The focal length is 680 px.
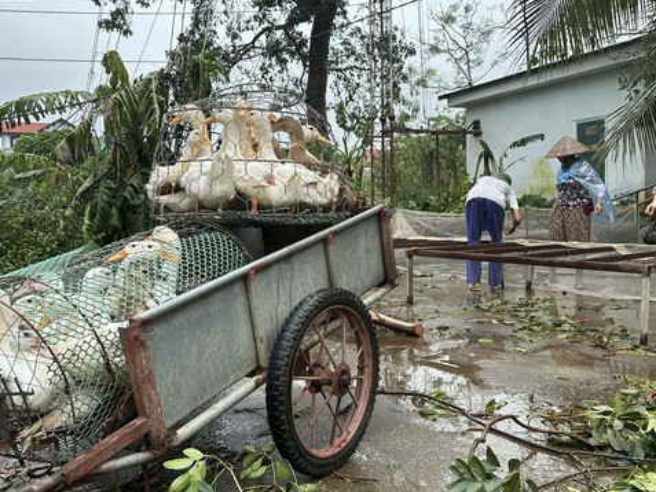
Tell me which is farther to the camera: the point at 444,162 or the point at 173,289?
the point at 444,162

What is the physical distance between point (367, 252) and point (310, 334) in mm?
838

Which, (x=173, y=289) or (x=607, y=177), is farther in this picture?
(x=607, y=177)

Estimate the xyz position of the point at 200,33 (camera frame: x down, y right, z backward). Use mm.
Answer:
(-4270, -2556, -13688)

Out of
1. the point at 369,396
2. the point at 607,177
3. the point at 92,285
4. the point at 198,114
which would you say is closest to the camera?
the point at 92,285

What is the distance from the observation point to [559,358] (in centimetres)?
482

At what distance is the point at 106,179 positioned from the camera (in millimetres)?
8482

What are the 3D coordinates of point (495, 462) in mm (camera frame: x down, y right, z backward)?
(862, 668, -2669)

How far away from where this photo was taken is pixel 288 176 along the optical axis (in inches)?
151

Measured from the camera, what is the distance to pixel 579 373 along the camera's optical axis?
14.5 ft

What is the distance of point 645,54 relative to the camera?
929cm

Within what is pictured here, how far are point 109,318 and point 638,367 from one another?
3.51m

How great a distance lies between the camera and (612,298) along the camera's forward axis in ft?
23.3

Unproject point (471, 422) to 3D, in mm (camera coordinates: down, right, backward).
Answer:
(954, 773, -3625)

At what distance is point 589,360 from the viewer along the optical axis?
15.5ft

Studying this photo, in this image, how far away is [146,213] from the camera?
26.9 feet

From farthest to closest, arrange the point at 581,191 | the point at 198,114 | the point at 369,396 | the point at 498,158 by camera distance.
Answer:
the point at 498,158 > the point at 581,191 > the point at 198,114 > the point at 369,396

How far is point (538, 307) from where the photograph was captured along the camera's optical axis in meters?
6.77

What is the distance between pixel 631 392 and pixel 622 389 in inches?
8.1

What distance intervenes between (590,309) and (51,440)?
18.5ft

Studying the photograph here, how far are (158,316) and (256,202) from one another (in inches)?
58.5

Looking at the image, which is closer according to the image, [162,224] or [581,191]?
[162,224]

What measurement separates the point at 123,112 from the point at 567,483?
670 centimetres
